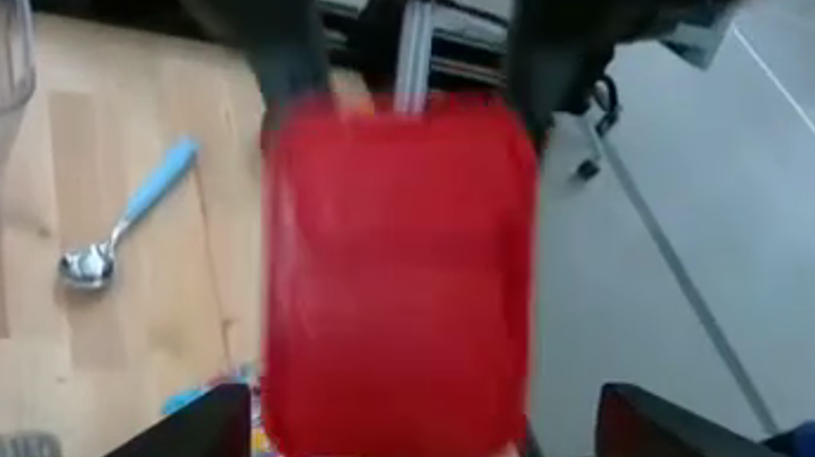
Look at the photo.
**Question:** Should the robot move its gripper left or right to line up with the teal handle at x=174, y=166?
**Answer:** left

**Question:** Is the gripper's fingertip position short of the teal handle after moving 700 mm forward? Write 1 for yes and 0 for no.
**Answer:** 0

